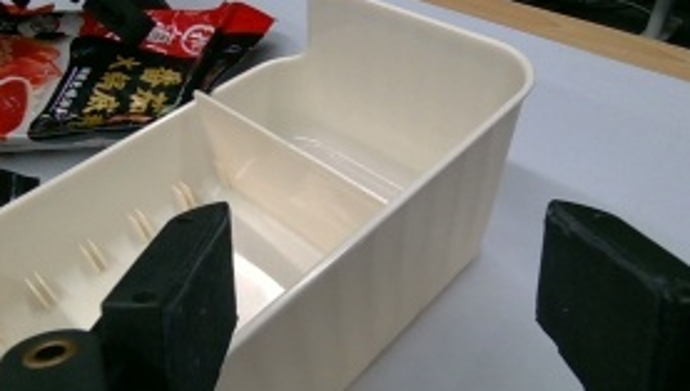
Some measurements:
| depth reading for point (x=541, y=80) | 0.340 metres |
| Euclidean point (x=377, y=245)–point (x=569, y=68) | 0.262 metres |
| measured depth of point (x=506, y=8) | 0.447 metres |
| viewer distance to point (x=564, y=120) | 0.311 metres |
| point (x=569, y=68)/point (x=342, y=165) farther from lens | Point (x=569, y=68) |
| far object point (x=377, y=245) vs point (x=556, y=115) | Point (x=556, y=115) |
